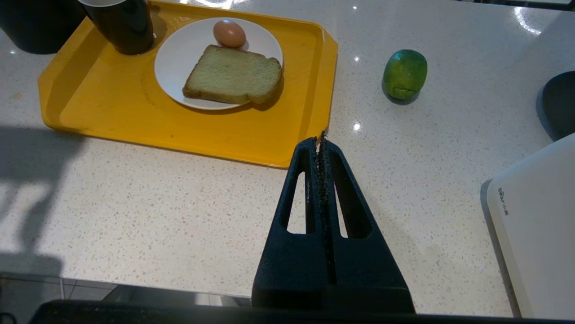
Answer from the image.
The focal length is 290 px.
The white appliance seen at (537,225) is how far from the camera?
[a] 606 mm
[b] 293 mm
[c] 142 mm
b
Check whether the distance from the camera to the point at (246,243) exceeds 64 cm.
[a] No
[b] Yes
a
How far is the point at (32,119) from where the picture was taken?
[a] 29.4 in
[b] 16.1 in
b
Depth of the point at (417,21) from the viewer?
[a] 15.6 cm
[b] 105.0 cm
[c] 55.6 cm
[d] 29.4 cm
c
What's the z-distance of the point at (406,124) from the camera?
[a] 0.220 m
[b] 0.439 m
b
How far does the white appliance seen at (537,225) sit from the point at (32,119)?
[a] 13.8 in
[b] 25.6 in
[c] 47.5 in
b
